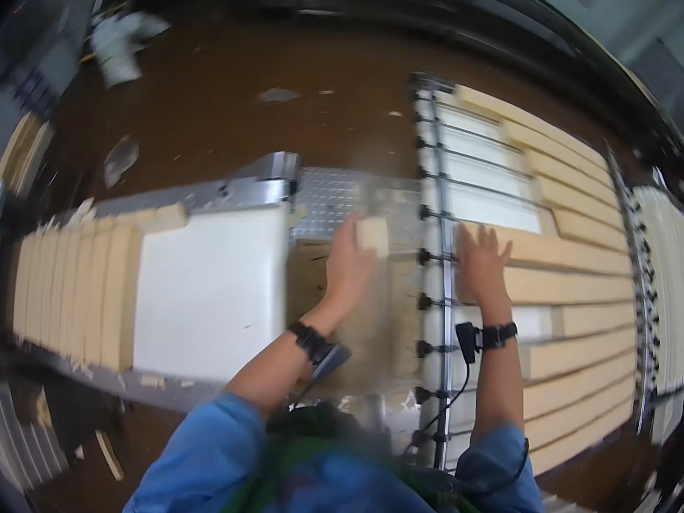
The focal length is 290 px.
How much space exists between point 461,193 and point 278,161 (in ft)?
1.491

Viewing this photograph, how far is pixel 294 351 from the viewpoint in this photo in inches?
15.17

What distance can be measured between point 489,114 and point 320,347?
805mm

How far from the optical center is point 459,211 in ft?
2.000

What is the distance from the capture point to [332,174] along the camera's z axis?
1605 millimetres

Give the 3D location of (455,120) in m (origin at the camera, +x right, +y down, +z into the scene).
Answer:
(0.318, -0.397, 0.715)

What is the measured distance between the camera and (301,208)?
158.7 cm

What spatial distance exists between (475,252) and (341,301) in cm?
25.8

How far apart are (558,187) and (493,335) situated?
2.070ft

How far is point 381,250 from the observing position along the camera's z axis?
52.3 cm

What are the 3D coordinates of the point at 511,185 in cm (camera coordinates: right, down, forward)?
(47.1, -20.3, 69.1)

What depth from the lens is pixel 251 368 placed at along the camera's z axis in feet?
1.217

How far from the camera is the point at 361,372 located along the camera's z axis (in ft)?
3.883

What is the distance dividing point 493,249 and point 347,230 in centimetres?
27.9

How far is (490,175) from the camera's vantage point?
2.247ft

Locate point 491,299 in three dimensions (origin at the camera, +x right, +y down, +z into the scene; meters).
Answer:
(0.238, 0.070, 0.413)

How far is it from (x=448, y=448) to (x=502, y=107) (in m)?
0.961

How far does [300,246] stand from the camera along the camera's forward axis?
4.030 ft
